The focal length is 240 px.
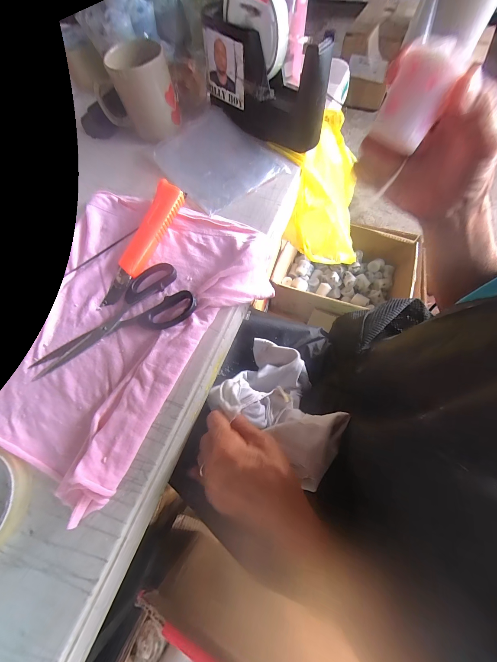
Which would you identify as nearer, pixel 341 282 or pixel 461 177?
pixel 461 177

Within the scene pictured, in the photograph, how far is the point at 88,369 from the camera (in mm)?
242

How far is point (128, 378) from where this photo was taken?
0.23 meters

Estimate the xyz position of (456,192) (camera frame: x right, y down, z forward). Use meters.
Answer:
(0.170, -0.114, 0.200)

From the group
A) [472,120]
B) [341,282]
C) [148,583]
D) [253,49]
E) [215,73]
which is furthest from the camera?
[341,282]

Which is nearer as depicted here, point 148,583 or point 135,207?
point 135,207

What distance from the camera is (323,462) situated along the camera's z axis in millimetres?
256

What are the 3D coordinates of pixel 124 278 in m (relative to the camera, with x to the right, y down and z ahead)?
(-0.140, -0.059, 0.276)

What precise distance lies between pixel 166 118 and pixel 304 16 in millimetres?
231

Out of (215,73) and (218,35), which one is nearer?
(218,35)

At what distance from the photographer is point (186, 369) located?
0.24 meters

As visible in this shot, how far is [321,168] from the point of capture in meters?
0.40

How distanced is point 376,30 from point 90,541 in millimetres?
2094

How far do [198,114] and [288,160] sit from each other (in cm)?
17.2

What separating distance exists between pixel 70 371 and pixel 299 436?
244mm

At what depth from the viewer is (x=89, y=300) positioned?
10.60 inches

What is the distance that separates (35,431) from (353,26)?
2.17 metres

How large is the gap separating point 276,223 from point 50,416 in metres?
0.32

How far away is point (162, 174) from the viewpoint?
0.35 metres

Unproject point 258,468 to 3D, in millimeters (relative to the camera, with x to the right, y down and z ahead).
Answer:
(8, 114, 203)

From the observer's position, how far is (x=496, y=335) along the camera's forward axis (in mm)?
171

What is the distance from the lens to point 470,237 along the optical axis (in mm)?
237

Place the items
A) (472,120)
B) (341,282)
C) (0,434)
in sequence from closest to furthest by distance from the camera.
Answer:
(472,120)
(0,434)
(341,282)
